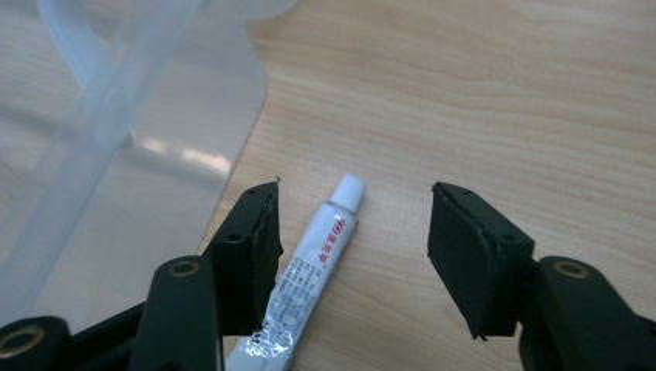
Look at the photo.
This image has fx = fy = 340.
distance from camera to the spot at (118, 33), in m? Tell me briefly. It's about 0.222 meters away.
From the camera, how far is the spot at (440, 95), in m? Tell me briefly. It's about 0.194 meters away.
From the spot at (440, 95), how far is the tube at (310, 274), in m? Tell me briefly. They're about 0.124 meters apart.
